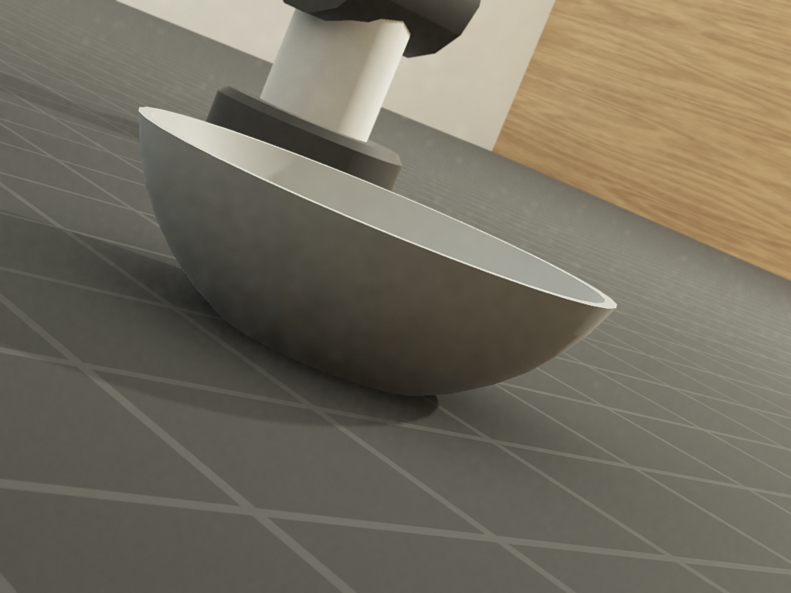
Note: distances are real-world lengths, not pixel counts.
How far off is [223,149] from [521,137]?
436.1cm

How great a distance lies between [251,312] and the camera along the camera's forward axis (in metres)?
0.311

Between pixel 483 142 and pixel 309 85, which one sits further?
pixel 483 142

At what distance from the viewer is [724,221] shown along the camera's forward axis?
4089 mm

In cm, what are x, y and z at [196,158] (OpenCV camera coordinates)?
(-4.1, -2.8, 29.8)

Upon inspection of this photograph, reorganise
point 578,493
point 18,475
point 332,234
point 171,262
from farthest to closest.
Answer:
point 171,262
point 578,493
point 332,234
point 18,475

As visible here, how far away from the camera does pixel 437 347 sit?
30.3cm

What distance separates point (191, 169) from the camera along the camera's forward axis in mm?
300

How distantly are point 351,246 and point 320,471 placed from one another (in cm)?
5.9

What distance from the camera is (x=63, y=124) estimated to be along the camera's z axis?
57.9 cm

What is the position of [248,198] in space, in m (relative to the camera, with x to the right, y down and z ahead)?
(-0.030, -0.020, 0.291)

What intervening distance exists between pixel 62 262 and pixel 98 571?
0.165 meters

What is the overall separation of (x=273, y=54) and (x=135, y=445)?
3.947 m

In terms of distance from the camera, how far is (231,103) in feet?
2.196

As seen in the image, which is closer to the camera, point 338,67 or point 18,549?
point 18,549

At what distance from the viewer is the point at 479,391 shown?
376 mm

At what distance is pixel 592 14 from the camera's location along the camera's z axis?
180.17 inches
